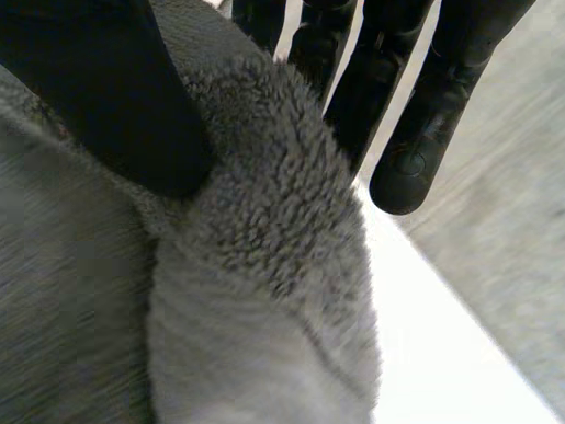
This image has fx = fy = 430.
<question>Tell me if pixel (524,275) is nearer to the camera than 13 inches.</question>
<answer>Nope</answer>
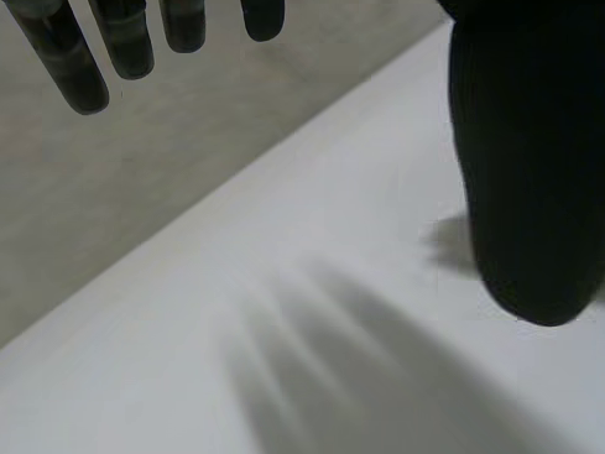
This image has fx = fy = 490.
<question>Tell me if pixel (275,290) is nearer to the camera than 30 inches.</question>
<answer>Yep</answer>
